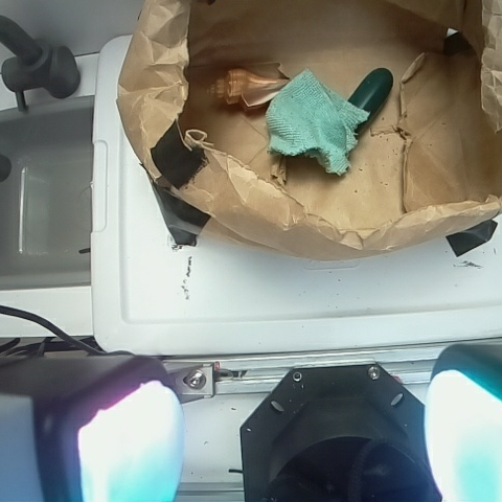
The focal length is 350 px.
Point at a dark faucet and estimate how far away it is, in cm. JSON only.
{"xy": [37, 66], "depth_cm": 28.4}
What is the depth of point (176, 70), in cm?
20.0
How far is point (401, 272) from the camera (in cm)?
28.5
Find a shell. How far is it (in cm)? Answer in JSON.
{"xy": [242, 87], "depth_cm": 27.5}
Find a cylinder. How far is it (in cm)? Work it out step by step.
Location: (372, 89)
Endpoints: (356, 90), (380, 109)
Apparent size = sqrt((380 - 356)^2 + (109 - 90)^2) = 31 px
Actual size ≈ 2.6 cm
Distance = focal length * actual size / apparent size = 350 * 2.6 / 31 = 29.4 cm
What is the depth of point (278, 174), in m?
0.283
